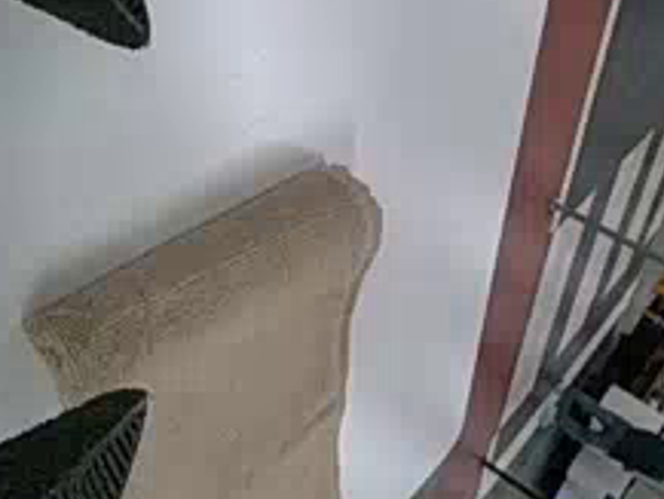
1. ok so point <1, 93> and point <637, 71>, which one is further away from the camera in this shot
point <637, 71>
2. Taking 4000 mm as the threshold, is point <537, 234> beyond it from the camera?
no
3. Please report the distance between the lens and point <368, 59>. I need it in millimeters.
approximately 344 mm
